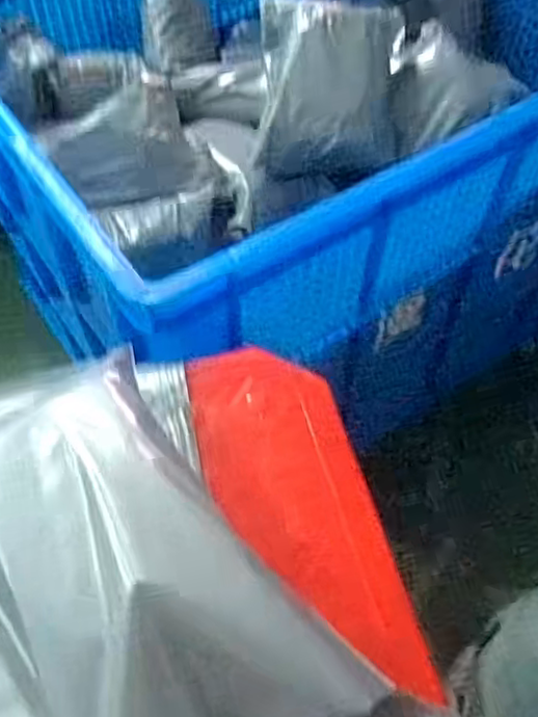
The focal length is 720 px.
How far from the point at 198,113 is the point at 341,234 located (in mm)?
325

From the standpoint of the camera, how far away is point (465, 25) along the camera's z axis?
123.2 cm

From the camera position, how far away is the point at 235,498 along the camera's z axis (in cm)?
44.3

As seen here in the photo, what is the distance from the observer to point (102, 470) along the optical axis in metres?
0.36

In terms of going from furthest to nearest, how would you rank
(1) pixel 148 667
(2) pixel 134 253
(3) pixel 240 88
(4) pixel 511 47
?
(4) pixel 511 47, (3) pixel 240 88, (2) pixel 134 253, (1) pixel 148 667

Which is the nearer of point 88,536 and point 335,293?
point 88,536

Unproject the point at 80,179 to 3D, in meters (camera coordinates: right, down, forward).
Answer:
(-0.186, -0.177, 0.697)

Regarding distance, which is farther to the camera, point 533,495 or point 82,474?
point 533,495

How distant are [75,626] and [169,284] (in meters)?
0.27

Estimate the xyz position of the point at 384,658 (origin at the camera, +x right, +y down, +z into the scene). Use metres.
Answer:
(0.061, 0.159, 0.389)

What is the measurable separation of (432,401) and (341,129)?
1.448 feet

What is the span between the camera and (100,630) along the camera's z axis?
31.7 cm

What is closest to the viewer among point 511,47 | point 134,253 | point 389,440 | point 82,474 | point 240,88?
point 82,474

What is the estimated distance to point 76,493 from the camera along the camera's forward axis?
0.35 m

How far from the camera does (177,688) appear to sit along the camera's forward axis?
1.038ft

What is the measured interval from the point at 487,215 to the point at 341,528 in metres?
0.48

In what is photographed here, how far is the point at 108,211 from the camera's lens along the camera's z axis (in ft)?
2.33

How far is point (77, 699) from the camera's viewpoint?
12.22 inches

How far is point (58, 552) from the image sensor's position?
1.104 feet

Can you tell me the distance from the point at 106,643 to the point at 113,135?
1.719ft

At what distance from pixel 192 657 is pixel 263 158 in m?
0.52

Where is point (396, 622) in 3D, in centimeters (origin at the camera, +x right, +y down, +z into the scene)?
(7.0, 14.5, 40.0)

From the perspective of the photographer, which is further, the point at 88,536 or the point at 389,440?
the point at 389,440
